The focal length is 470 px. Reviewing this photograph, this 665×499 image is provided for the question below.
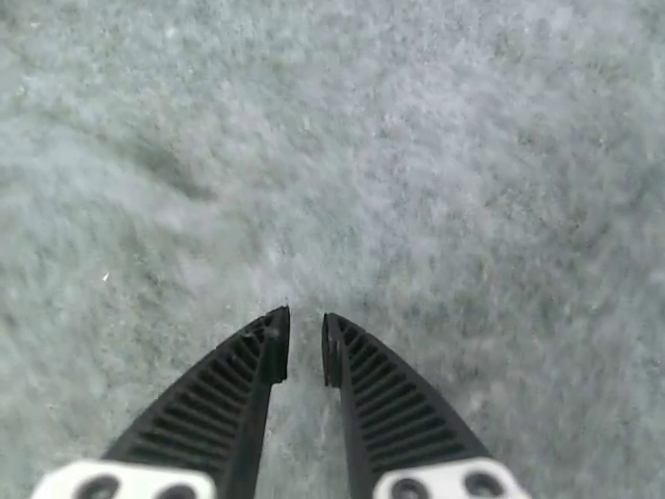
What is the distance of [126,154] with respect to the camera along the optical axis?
17.0cm

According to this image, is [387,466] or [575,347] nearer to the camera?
[387,466]

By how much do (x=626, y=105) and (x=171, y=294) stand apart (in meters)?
0.180

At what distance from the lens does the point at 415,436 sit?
95 millimetres

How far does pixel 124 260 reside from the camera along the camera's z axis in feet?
0.532

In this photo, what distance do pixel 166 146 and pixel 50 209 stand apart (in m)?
0.045

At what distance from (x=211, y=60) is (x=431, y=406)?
146 millimetres

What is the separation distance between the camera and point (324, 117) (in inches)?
6.89

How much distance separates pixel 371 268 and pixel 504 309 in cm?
4.8

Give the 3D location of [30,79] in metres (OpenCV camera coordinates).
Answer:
(-0.114, -0.062, 0.170)

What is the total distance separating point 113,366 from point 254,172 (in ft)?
0.268

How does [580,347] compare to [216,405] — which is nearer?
[216,405]

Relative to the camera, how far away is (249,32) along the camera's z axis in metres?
0.178

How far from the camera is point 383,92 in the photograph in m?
0.177

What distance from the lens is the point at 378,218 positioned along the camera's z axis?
170mm

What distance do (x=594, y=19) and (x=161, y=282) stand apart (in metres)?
0.191

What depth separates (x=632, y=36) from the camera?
0.595 ft

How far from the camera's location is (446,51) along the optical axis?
0.589 feet

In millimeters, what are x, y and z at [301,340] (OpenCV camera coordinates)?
(-14, 31, 163)

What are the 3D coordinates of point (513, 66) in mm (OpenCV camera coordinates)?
(65, -70, 179)
